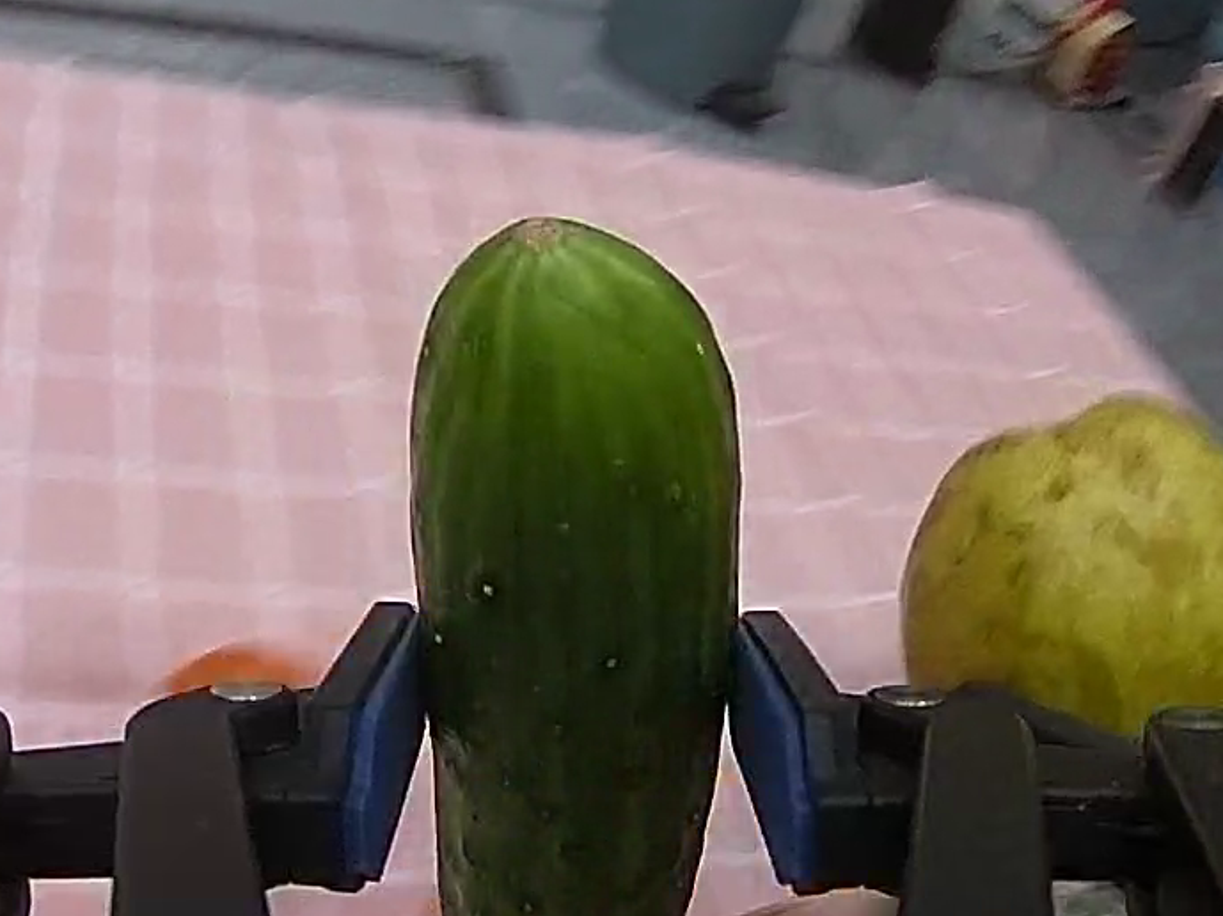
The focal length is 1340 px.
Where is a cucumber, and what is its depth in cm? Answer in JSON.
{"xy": [575, 609], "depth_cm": 12.4}
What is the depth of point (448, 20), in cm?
171.3
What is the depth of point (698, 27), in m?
1.68
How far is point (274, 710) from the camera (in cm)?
11.2
